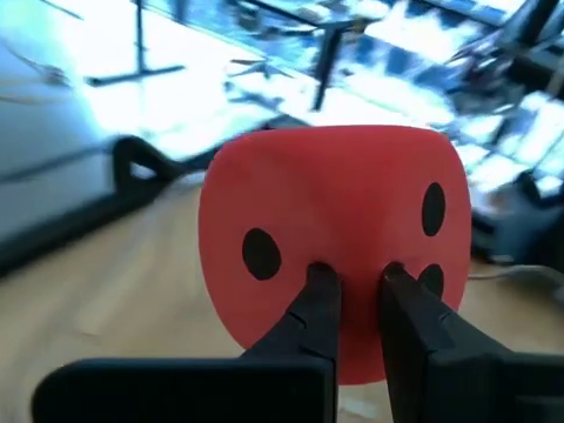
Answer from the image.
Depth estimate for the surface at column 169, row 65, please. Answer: About 296.9cm
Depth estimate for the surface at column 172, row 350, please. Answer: About 27.2cm
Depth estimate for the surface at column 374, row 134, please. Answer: About 10.4cm
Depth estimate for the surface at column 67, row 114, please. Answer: About 215.3cm
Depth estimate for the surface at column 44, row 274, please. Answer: About 30.4cm
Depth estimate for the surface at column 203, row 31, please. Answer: About 341.7cm
